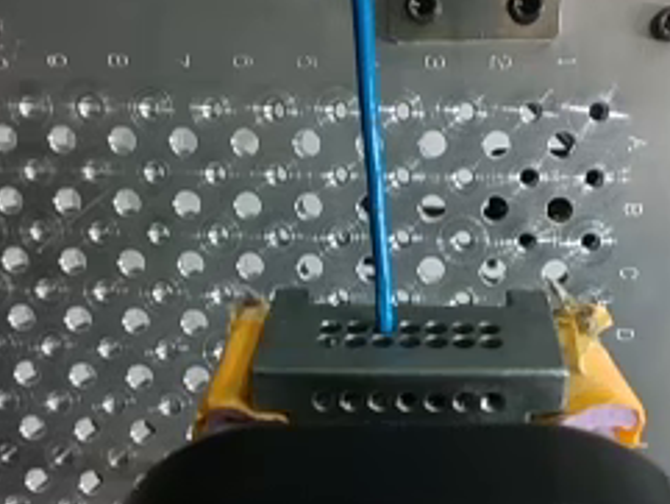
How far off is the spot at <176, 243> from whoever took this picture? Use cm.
28.7
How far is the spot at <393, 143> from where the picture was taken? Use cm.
26.8
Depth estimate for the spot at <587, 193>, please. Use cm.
26.7
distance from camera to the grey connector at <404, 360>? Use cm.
11.1
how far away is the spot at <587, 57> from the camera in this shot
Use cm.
25.7
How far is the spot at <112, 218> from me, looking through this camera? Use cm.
28.9
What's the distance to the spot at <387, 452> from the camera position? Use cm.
8.4
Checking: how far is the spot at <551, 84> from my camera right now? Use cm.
25.9
